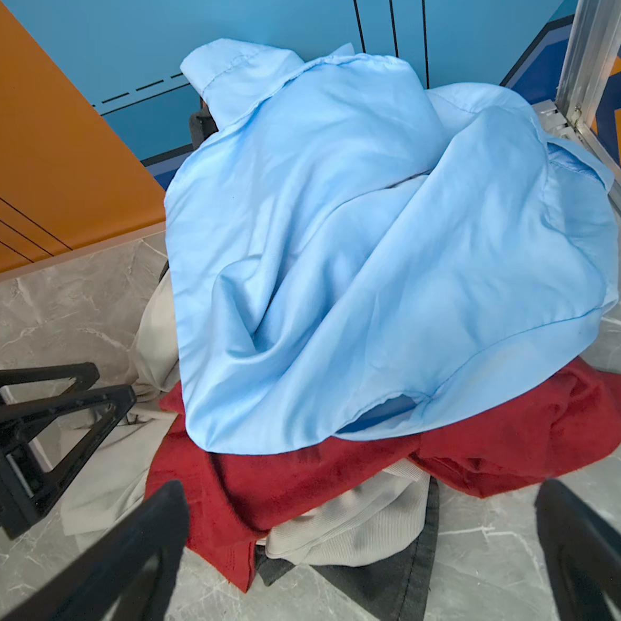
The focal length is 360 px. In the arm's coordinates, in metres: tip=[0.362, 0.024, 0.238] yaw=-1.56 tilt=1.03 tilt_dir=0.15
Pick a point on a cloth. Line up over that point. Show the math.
Cloth: at (391, 235)
Spot straight below the gripper: (418, 513)
Offset right in the picture ~ 0.007 m, after correcting for the viewing angle (in raw pixels, the point is left of the landing spot)
Offset up in the picture ~ 0.145 m
Picture right, in the arm's axes = (cos(yaw), sin(yaw)) = (cos(-1.56), sin(-1.56)) = (0.011, -1.000)
Picture up, in the arm's axes = (-sin(yaw), cos(yaw)) = (1.000, 0.011)
Move = offset right * picture right + offset up * picture up = 0.007 * (0.011, -1.000) + 0.145 * (1.000, 0.011) = (0.145, -0.005) m
Target = tip + move = (0.362, 0.024) + (0.145, -0.005) = (0.507, 0.019) m
Length of the move = sqrt(0.145**2 + (-0.005)**2) = 0.145 m
Already lined up (within 0.02 m)? 0.145 >= 0.02, so no
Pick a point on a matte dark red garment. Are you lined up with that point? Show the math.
Matte dark red garment: at (237, 494)
Spot straight below the gripper: (418, 513)
Offset right in the picture ~ -0.113 m
Offset up in the picture ~ 0.011 m
Picture right, in the arm's axes = (cos(yaw), sin(yaw)) = (cos(-1.56), sin(-1.56)) = (0.011, -1.000)
Picture up, in the arm's axes = (-sin(yaw), cos(yaw)) = (1.000, 0.011)
Move = offset right * picture right + offset up * picture up = -0.113 * (0.011, -1.000) + 0.011 * (1.000, 0.011) = (0.010, 0.113) m
Target = tip + move = (0.362, 0.024) + (0.010, 0.113) = (0.372, 0.137) m
Length of the move = sqrt(0.010**2 + 0.113**2) = 0.113 m
Lined up (within 0.02 m)? 0.113 >= 0.02, so no
